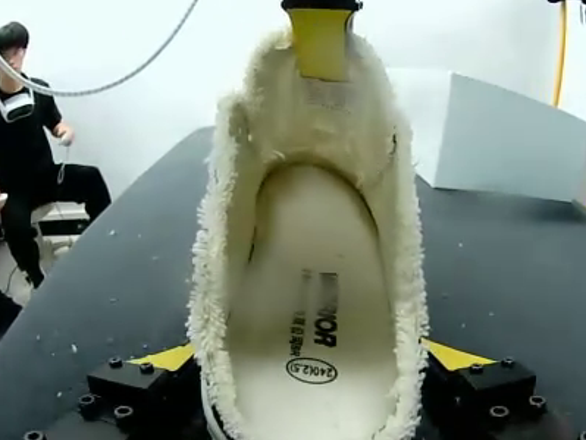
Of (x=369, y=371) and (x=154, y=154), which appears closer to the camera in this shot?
(x=369, y=371)

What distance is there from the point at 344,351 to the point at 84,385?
0.382ft

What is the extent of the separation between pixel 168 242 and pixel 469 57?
1.650m

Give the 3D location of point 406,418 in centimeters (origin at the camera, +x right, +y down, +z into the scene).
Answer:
(2.9, 5.2, 6.5)

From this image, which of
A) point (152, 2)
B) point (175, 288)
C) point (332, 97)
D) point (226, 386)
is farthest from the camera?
point (152, 2)

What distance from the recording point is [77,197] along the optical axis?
3.743ft

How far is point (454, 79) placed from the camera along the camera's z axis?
282 millimetres

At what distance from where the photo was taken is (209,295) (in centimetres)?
8.7

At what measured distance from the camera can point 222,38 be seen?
4.019ft

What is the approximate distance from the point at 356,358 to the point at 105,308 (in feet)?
0.456

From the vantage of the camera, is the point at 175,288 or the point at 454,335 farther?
the point at 175,288

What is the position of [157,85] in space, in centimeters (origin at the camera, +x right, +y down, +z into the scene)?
(-66.1, -65.4, 130.7)

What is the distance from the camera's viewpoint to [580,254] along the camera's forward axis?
8.38 inches

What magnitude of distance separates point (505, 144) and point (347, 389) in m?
0.370

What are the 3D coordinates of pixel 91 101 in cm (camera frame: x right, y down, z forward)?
(-106.8, -63.2, 130.1)

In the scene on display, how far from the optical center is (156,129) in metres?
1.413

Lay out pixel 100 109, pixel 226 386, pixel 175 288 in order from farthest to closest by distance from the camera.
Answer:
pixel 100 109 > pixel 175 288 > pixel 226 386

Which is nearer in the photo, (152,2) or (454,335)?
(454,335)

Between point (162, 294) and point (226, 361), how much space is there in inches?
4.10

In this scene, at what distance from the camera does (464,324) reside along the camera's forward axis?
0.146 m

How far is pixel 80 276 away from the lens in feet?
0.562

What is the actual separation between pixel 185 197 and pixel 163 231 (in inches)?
2.76

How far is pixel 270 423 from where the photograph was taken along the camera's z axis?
7.1cm
